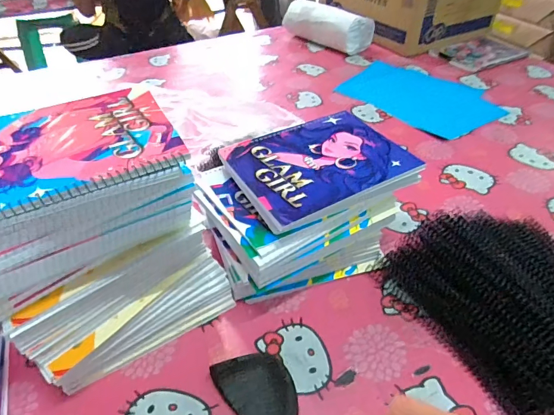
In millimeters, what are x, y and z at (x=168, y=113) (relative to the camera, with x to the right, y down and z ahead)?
(-189, -164, 680)

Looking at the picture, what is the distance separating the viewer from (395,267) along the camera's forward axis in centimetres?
51.9

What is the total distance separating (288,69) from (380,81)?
236 millimetres

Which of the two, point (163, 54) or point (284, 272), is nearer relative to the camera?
point (284, 272)

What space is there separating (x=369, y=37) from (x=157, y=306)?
921 mm

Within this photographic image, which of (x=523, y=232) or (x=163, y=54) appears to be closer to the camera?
(x=523, y=232)

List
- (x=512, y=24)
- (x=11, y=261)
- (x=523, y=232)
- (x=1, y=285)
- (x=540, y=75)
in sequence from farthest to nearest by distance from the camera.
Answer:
(x=512, y=24), (x=540, y=75), (x=523, y=232), (x=1, y=285), (x=11, y=261)

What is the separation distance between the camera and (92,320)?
1.319 ft

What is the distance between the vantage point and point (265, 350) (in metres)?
0.46

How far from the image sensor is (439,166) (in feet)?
2.32

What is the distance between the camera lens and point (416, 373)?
442mm

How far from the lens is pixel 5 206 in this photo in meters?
0.28

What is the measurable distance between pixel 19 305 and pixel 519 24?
2.33 m

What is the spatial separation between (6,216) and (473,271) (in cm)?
45.4

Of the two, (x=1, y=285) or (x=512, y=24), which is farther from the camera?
(x=512, y=24)

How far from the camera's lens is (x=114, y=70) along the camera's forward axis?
1.02m

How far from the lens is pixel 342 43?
1.04m

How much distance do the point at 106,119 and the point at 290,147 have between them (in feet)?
0.70

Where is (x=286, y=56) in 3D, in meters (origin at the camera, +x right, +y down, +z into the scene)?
(0.026, -0.420, 1.079)

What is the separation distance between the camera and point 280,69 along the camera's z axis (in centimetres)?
102.1

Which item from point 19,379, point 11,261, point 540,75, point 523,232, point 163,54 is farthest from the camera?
point 163,54

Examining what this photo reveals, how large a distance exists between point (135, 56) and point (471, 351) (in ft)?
3.51

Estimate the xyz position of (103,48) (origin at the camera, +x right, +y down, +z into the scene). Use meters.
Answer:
(-0.730, -0.670, 1.613)
